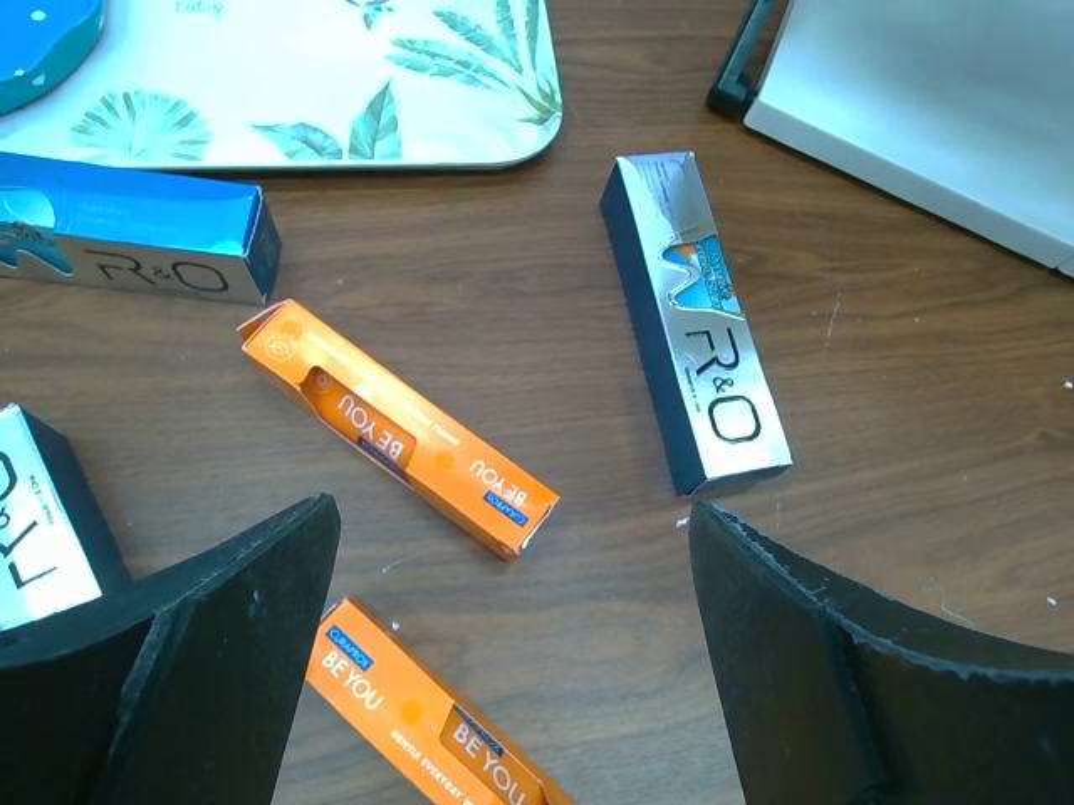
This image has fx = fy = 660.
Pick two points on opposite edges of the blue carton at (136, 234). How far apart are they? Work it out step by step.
Real span ≈ 6.0 cm
Edges: (130, 289), (144, 171)
Span in pixels = sqrt((144 - 130)^2 + (289 - 171)^2) = 119 px
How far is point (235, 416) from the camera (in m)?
0.32
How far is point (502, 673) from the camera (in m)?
0.30
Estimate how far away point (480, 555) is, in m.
0.32
